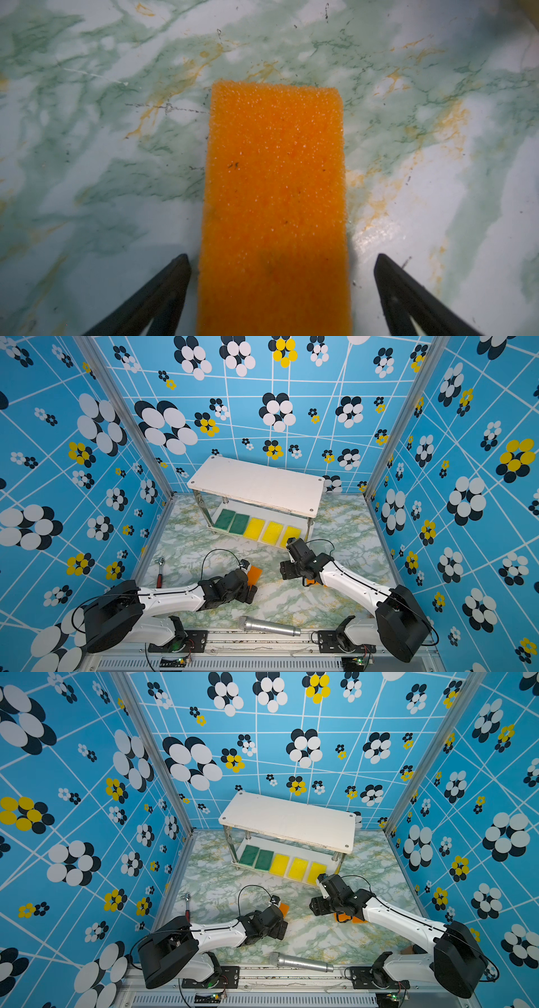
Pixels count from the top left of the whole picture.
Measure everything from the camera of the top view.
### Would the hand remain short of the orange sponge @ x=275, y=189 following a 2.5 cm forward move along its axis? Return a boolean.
False

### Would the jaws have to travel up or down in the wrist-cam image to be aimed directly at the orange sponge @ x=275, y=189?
up

